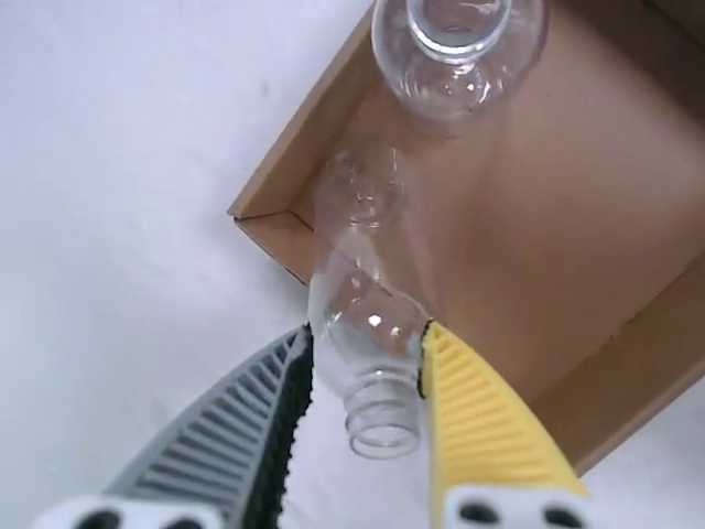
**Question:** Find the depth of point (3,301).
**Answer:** 27 cm

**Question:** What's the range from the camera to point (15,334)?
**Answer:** 27 cm

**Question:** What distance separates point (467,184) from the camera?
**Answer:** 22 cm

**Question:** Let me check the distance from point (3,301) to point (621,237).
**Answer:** 31 cm

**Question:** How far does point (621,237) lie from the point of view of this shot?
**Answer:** 21 cm

